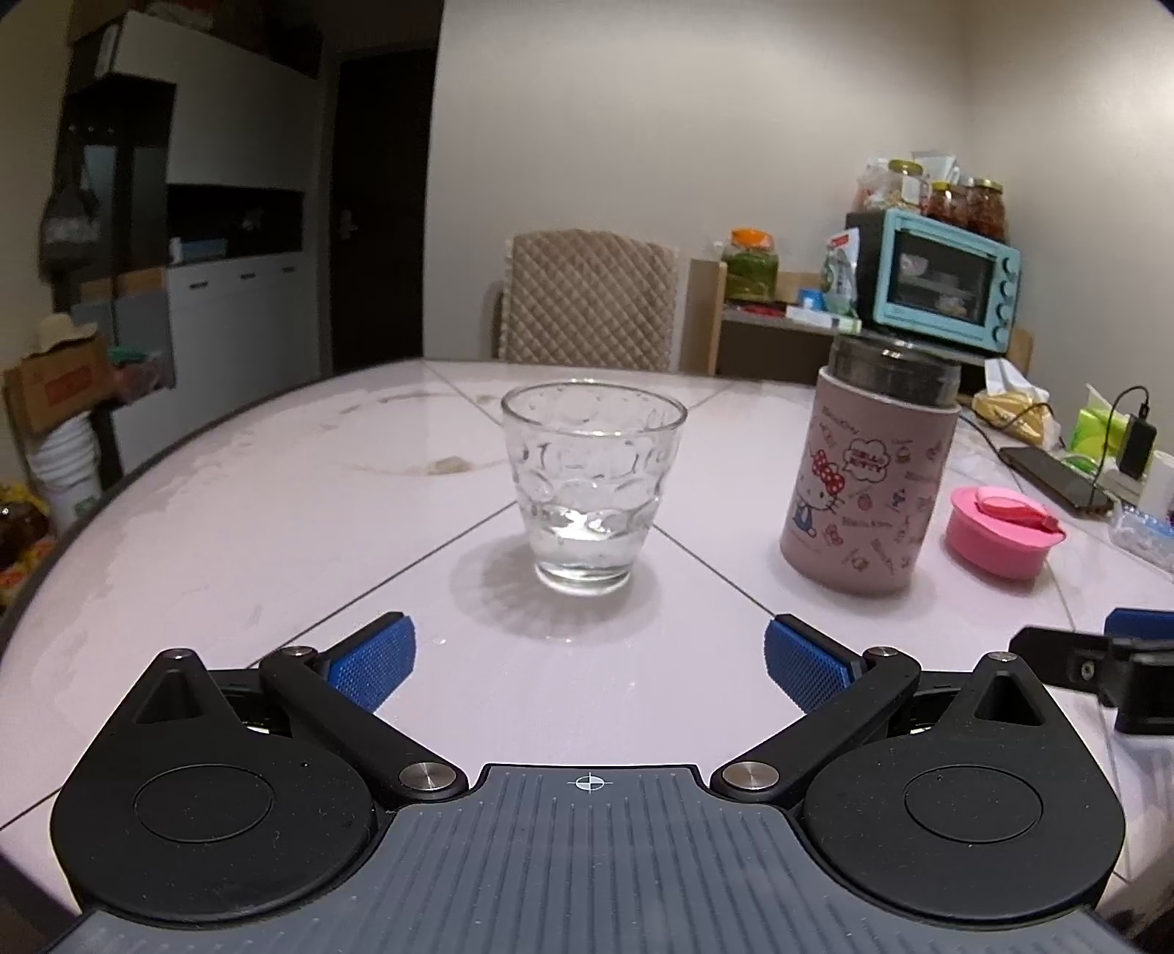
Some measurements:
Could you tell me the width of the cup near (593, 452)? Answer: 69 mm
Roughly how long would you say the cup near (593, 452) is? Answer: 110 mm
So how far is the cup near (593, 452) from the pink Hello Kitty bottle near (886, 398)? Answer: 144 mm
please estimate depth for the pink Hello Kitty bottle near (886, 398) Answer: 235 mm
